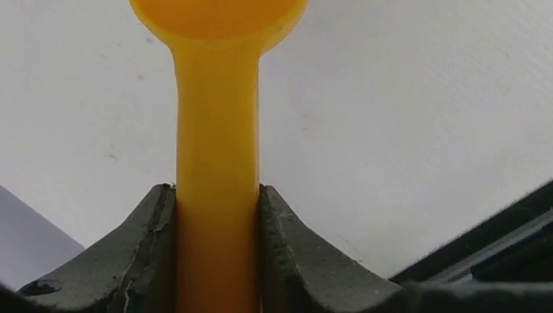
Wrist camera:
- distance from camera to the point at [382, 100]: 32.7 centimeters.
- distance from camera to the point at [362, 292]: 7.2 centimeters.
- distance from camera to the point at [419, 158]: 34.5 centimeters.
